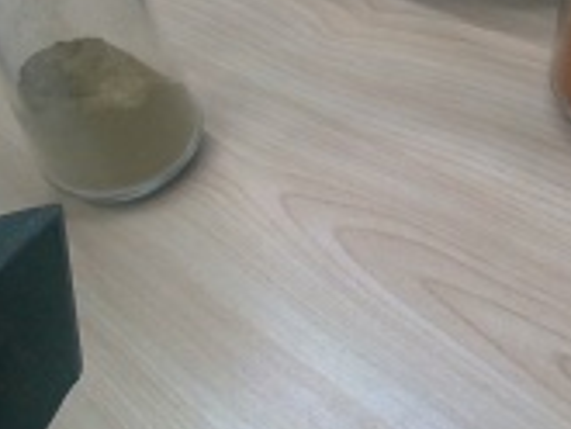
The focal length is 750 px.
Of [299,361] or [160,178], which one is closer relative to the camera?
[299,361]

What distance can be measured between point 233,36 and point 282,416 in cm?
21.3

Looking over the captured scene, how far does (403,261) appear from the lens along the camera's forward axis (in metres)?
0.26

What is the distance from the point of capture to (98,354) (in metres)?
0.26

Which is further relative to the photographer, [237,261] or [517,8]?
[517,8]

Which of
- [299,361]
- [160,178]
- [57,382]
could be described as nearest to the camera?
[57,382]

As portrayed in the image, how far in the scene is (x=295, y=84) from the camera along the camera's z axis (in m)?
0.34

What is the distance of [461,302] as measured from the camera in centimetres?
24.4

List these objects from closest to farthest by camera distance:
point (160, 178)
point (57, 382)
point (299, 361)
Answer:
point (57, 382) < point (299, 361) < point (160, 178)

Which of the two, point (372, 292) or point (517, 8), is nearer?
point (372, 292)

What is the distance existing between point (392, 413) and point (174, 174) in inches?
5.38

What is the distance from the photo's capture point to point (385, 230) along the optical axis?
0.27m

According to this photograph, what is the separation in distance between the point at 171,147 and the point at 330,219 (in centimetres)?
6.9

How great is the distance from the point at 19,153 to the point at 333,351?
7.24 inches

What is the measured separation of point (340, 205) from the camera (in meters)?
0.28

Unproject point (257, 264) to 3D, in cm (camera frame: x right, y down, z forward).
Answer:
(-0.9, 1.8, 27.3)

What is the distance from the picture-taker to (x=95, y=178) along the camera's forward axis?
0.29 meters

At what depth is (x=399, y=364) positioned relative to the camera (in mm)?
234

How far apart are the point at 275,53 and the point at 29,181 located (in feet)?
0.41

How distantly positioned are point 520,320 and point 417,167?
3.14 inches

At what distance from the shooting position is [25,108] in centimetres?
28.0

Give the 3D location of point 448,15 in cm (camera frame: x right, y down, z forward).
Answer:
(8.0, -9.7, 35.7)

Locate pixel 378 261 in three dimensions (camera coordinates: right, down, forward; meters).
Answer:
(0.033, 0.016, 0.263)
